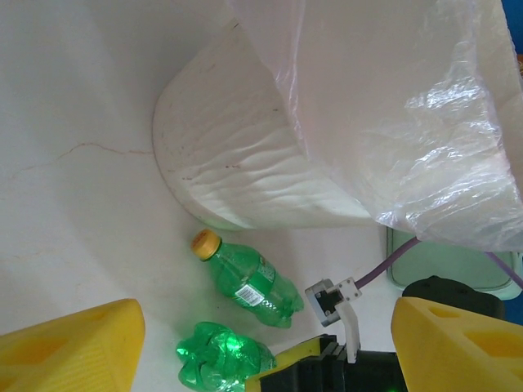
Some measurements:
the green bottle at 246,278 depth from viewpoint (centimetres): 34
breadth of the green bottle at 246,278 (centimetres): 6
